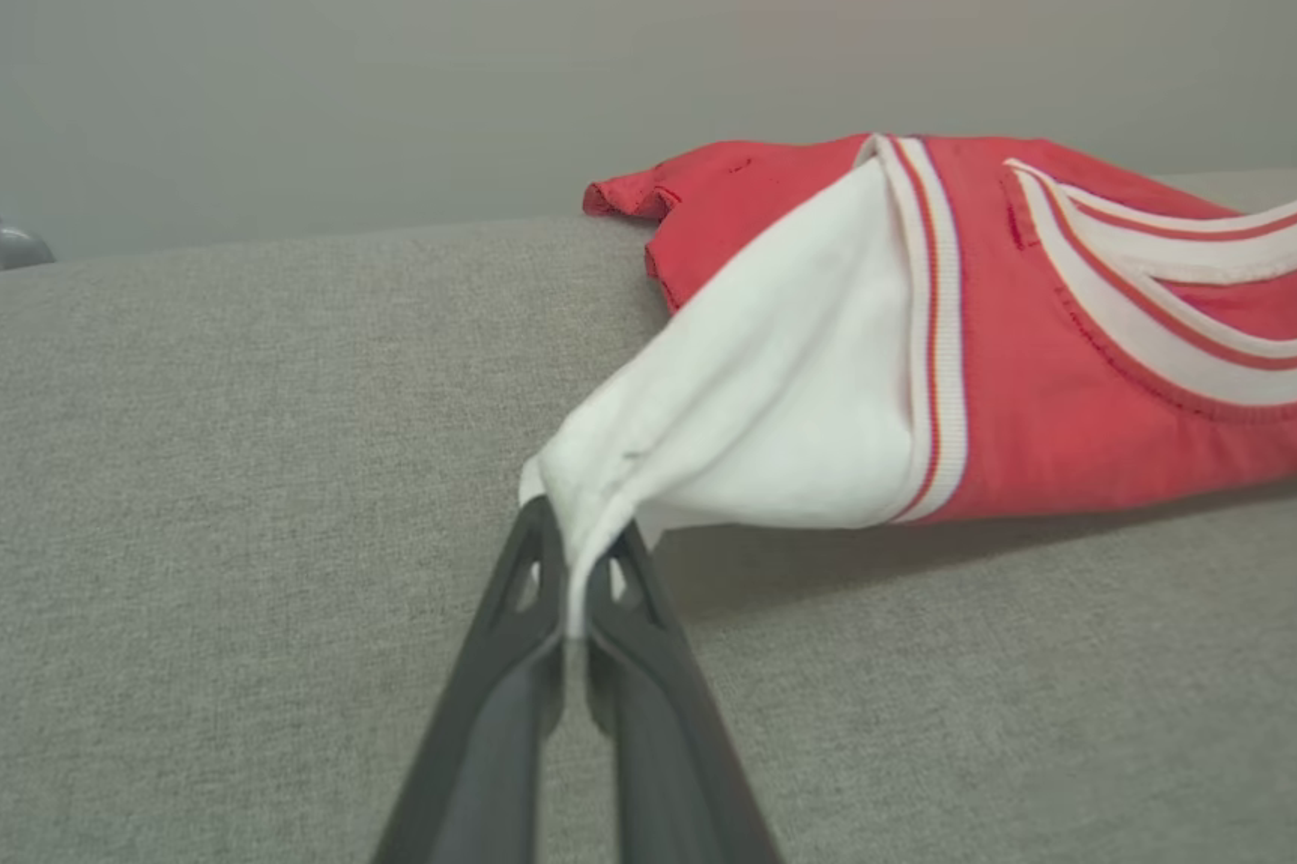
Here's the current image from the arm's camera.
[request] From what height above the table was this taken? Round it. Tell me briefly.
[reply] The camera is at 7 inches.
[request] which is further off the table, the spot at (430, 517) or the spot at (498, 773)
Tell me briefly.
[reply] The spot at (498, 773) is higher.
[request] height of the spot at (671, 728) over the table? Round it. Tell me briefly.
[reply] Its height is 4 inches.
